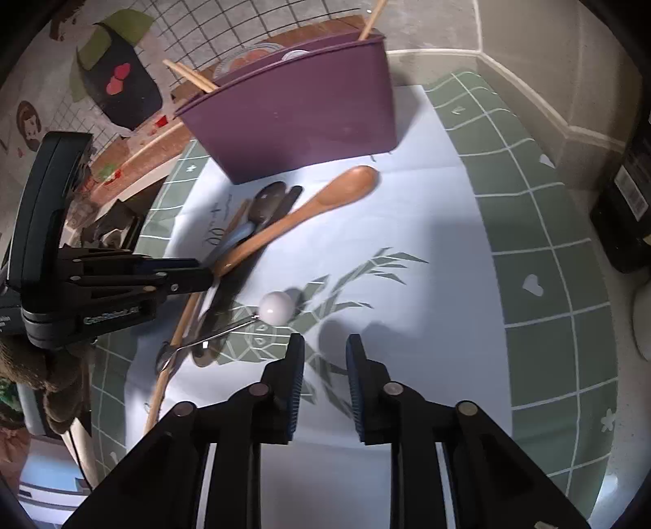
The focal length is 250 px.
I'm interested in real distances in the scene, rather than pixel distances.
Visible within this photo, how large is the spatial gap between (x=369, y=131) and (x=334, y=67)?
64mm

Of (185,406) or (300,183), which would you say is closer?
(185,406)

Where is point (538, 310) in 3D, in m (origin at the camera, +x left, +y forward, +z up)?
(-0.124, 0.105, -0.020)

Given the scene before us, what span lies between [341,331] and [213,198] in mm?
202

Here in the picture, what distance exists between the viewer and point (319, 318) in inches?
5.95

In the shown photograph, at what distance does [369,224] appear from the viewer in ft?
0.56

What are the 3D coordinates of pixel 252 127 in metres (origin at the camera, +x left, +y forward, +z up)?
(0.061, 0.178, 0.125)

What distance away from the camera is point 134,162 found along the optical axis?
379 millimetres

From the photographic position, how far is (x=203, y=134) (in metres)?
0.18

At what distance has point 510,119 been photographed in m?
0.15

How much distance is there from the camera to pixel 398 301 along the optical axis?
5.53 inches

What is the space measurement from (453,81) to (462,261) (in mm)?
243

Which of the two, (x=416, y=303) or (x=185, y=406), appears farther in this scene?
(x=416, y=303)

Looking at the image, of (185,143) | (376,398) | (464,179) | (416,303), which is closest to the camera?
(376,398)

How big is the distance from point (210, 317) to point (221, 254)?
0.165 feet

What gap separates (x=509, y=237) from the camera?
13.0 centimetres

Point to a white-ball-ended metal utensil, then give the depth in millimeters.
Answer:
(277, 308), 149 millimeters

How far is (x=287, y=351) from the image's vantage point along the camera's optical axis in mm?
101
